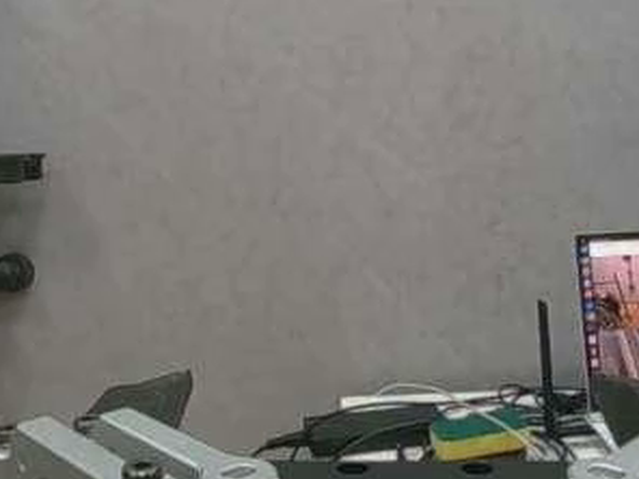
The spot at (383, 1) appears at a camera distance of 1.20m.
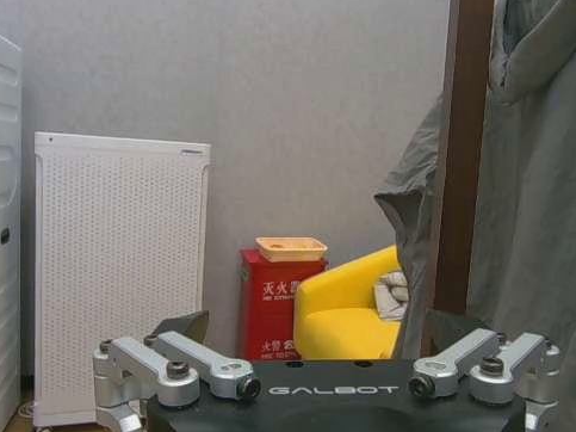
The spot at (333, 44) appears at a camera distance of 1.79m.
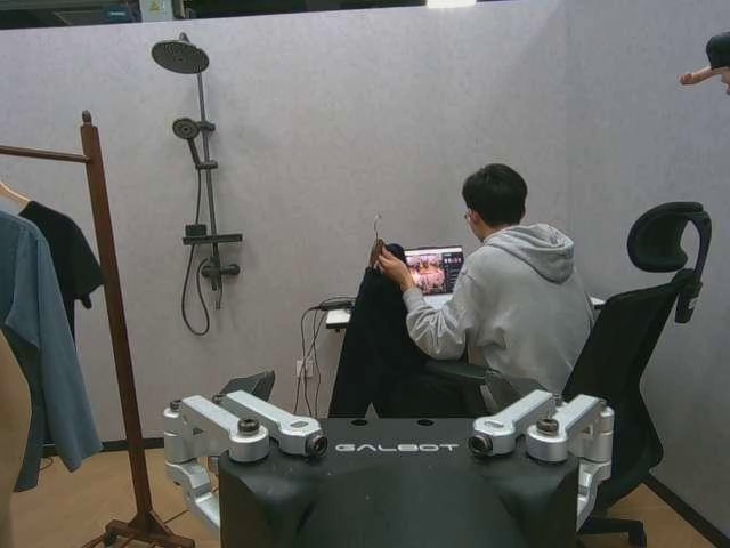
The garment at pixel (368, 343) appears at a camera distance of 1.36m.
